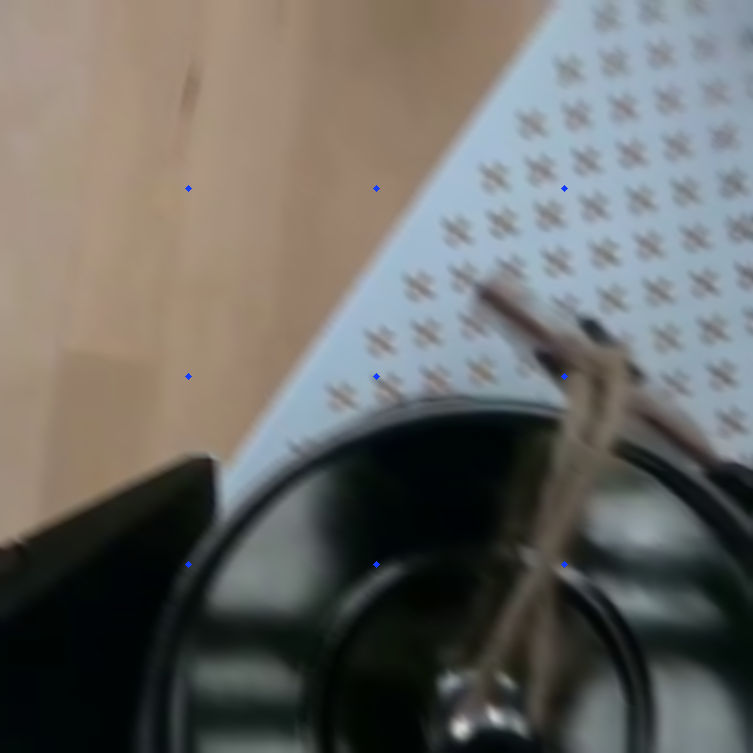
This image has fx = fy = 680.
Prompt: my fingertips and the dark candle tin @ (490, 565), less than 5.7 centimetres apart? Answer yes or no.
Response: Yes

